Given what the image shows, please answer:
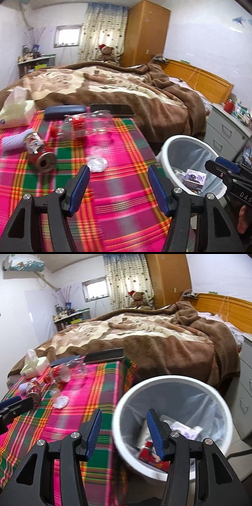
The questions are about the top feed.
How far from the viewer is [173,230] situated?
1.57 inches

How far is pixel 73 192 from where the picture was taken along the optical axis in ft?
0.23

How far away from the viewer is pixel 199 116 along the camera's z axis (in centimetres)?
73.9

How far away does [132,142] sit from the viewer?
304mm

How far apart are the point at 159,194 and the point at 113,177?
5.92 inches

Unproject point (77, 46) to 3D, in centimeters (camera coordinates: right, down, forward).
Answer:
(-97.9, -170.1, 193.8)

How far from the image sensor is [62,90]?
0.62 metres

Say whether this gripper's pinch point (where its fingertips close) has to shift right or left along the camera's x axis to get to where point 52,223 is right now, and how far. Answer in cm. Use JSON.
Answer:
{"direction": "left", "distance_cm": 3.2}

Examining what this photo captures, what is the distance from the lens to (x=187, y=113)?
2.478 feet

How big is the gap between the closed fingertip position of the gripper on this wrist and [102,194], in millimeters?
93

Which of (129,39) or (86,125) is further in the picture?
(129,39)

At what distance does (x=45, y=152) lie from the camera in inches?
6.68

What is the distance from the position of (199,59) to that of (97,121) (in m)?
1.60

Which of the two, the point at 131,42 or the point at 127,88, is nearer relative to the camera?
the point at 127,88

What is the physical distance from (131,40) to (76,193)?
2357 mm

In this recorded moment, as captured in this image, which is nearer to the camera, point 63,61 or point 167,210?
point 167,210

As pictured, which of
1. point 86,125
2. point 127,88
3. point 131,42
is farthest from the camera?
point 131,42

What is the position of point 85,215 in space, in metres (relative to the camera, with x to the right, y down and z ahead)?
(-0.062, 0.138, 0.139)

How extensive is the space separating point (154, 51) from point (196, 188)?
7.005 ft

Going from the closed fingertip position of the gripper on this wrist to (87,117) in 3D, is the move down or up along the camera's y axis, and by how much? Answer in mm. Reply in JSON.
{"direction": "up", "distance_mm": 65}

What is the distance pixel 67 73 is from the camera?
1.08 m

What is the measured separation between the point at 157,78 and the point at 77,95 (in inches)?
38.86

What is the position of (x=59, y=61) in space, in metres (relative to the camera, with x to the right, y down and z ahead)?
(-1.357, -1.399, 1.948)

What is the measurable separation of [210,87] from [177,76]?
559 mm

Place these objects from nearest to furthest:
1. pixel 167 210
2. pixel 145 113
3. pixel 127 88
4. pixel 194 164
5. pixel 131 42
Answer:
1. pixel 167 210
2. pixel 194 164
3. pixel 145 113
4. pixel 127 88
5. pixel 131 42

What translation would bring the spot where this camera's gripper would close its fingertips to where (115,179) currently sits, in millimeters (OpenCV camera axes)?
(-12, 55, 81)

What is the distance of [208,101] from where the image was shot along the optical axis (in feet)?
2.85
